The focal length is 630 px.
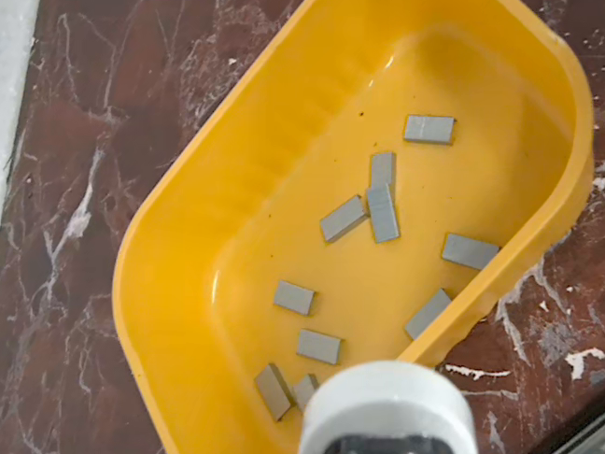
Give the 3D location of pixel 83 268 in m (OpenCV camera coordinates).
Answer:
(-0.153, 0.028, 0.484)

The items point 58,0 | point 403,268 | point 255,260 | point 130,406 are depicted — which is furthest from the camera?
point 58,0

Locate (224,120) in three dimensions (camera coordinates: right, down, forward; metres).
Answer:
(-0.038, -0.052, 0.337)

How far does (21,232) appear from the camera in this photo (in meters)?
0.539

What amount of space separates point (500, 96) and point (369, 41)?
0.259 ft

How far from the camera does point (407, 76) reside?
1.128 ft

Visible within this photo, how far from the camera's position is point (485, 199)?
0.301 m

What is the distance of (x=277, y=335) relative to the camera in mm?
361

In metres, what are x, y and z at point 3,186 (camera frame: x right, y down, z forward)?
(-0.254, -0.034, 0.590)

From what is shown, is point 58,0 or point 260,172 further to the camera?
point 58,0

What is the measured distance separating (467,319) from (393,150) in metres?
0.113

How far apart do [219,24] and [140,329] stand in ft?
0.697

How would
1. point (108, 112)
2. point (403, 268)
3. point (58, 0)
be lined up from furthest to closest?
point (58, 0), point (108, 112), point (403, 268)

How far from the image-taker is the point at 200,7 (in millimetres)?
468

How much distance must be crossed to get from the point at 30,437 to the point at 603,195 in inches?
16.34

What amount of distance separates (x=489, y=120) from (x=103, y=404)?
30.5 centimetres

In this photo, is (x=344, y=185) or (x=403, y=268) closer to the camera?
(x=403, y=268)

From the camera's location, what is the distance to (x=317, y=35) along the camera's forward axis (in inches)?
12.84

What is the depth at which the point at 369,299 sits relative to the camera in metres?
0.330

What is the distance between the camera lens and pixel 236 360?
37.3 cm

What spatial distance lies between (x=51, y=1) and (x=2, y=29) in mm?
64

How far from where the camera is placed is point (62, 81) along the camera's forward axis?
1.813ft
